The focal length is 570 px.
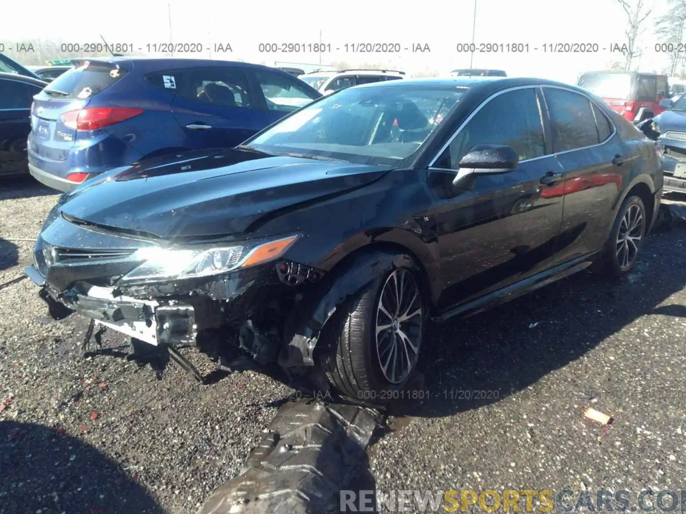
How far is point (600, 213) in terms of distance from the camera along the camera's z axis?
4.29m

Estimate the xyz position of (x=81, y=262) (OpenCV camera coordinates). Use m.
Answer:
(-1.16, 0.02, 2.56)

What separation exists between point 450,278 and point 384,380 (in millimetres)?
737

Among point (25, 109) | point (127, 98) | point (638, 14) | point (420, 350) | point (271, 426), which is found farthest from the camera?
point (638, 14)

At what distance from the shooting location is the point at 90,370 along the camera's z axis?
3.19m

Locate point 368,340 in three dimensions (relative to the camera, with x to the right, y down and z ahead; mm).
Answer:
(118, 385, 2629)

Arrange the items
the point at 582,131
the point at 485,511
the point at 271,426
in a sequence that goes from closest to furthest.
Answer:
the point at 485,511
the point at 271,426
the point at 582,131

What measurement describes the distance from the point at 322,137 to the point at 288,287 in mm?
1520

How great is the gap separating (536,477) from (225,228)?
67.0 inches

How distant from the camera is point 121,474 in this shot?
2437 millimetres

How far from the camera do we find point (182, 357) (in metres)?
2.75

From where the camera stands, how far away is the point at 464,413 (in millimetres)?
2892

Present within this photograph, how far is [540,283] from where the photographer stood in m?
3.85

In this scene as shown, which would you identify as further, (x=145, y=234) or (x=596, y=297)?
(x=596, y=297)

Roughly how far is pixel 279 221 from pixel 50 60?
3688 cm

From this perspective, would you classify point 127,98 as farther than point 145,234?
Yes

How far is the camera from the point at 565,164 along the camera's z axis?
12.8 ft

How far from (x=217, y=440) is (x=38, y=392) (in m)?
1.06

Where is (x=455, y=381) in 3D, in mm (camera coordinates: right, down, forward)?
(629, 691, 3188)

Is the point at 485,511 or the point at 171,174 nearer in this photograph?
the point at 485,511

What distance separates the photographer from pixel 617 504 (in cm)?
233

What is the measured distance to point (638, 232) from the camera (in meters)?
4.94

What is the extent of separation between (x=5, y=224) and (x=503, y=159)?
5271mm
